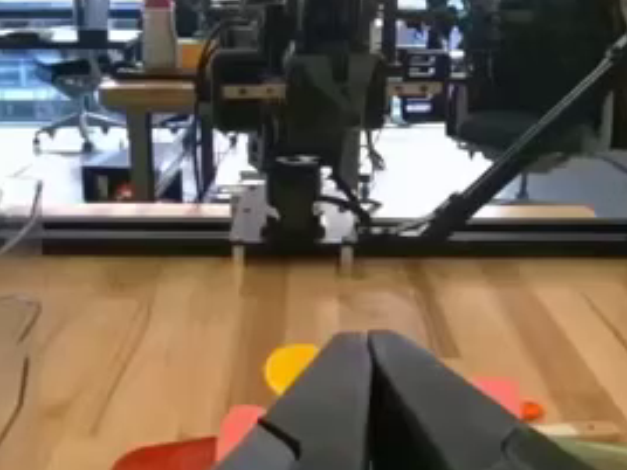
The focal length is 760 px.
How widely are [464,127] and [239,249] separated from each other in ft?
8.024

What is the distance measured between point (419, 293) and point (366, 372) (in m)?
0.600

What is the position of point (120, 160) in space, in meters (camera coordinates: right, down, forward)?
(-0.672, -0.260, 2.624)

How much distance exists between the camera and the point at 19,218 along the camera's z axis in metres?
0.800

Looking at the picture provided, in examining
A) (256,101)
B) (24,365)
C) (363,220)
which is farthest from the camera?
(363,220)

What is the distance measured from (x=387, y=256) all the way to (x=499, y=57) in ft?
7.015

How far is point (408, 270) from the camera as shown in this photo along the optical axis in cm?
73.3

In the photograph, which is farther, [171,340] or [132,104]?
[132,104]

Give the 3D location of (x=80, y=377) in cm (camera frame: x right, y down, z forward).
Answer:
(-16.4, 10.1, 53.0)

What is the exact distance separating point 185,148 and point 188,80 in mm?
978

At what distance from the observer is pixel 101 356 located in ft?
1.844

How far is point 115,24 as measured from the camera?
13.512 ft

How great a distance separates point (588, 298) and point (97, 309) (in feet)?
1.404

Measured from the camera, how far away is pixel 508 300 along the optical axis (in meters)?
0.666

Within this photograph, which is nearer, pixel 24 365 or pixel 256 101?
pixel 24 365

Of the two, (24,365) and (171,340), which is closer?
(24,365)

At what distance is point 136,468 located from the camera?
0.419 meters

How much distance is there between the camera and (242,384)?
0.522 m

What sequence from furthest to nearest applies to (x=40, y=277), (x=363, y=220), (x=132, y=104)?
(x=132, y=104), (x=363, y=220), (x=40, y=277)

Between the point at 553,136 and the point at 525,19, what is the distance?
6.937ft

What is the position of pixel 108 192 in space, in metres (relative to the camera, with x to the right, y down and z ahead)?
(-0.702, -0.144, 2.583)

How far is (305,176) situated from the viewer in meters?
0.747

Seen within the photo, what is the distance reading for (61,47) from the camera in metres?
3.885
